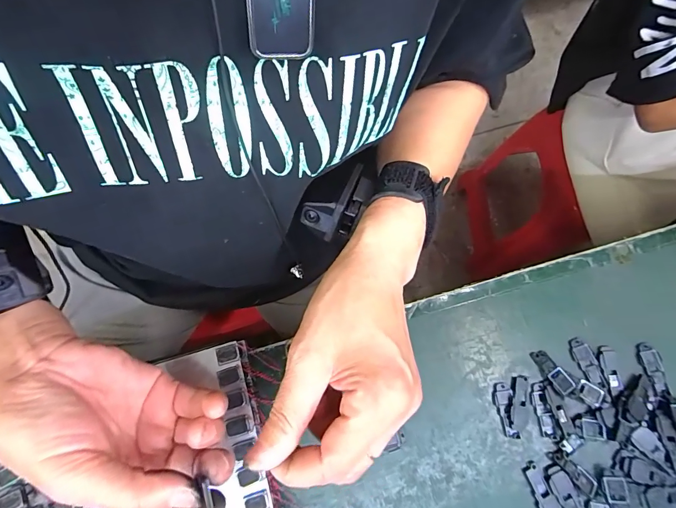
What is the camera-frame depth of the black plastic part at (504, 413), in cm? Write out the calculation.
Edges: (500, 381), (509, 437)
True size across the view ≈ 4.4 cm
Size in pixels = √((509 − 500)² + (437 − 381)²) = 57 px
Focal length ≈ 380 px
Distance = focal length × true size ÷ size in pixels = 380 × 4.4 ÷ 57 = 29.3 cm
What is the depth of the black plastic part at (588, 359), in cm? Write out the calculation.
Edges: (572, 338), (603, 386)
True size across the view ≈ 4.5 cm
Size in pixels = √((603 − 572)² + (386 − 338)²) = 57 px
Distance = focal length × true size ÷ size in pixels = 380 × 4.5 ÷ 57 = 30.0 cm
